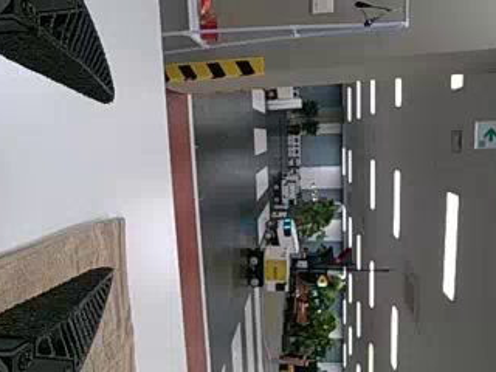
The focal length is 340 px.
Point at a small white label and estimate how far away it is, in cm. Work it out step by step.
Pixel: (492, 130)
Edges: (491, 121), (491, 148)
Apparent size = 148 − 121 = 27 px
Actual size ≈ 21.3 cm
Distance = focal length × actual size ÷ apparent size = 340 × 21.3 ÷ 27 = 268.2 cm
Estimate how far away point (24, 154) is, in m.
0.32
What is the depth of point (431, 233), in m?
4.59
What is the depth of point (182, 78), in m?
2.20
